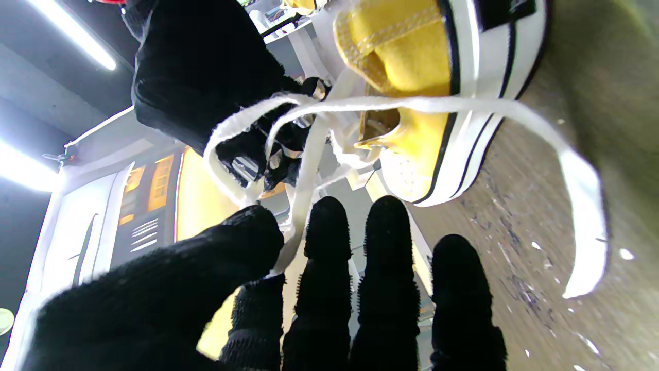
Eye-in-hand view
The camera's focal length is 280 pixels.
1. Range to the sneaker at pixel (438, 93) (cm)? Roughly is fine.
about 11 cm
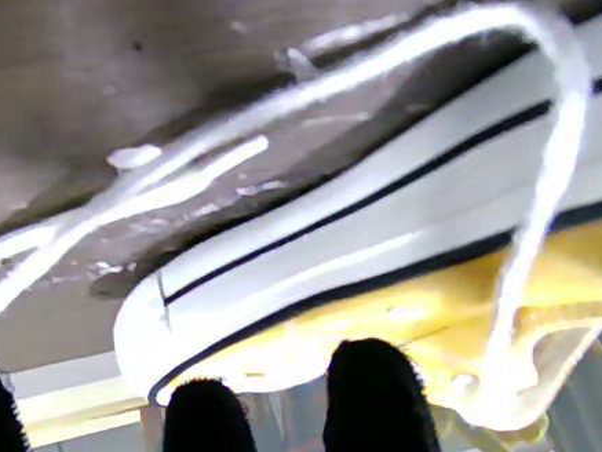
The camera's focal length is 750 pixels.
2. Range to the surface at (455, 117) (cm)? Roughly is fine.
about 17 cm
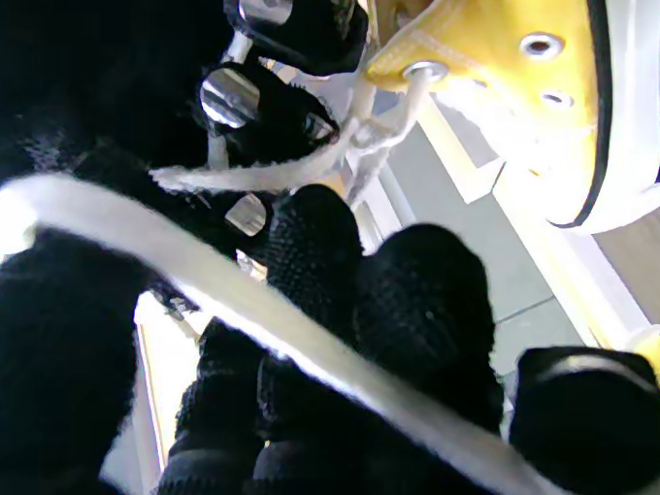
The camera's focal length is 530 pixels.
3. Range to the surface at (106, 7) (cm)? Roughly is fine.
about 13 cm
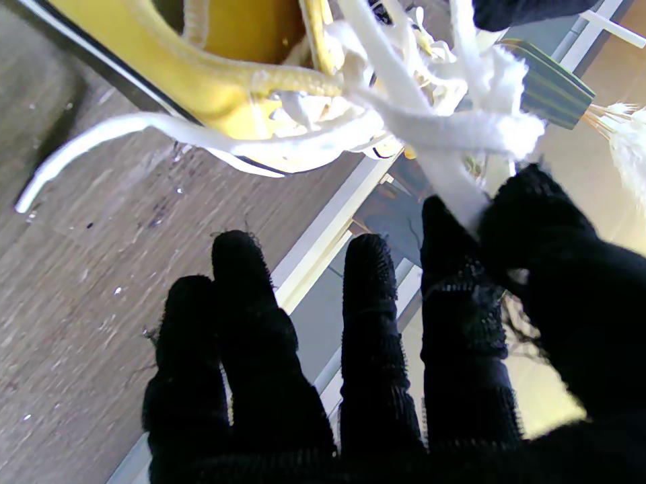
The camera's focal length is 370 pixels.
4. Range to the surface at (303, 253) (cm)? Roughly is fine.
about 52 cm
